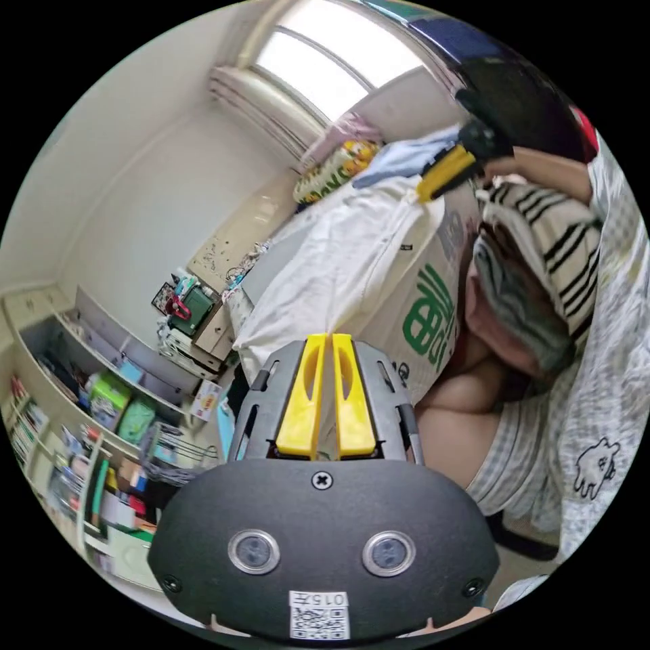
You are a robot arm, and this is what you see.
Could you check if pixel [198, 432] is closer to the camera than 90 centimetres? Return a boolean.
false

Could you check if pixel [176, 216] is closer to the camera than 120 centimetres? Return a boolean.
false

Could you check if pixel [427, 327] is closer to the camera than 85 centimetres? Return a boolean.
true

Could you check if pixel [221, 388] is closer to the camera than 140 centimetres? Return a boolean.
false

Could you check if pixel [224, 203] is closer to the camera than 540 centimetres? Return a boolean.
true

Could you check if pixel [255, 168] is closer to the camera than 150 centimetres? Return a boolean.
false

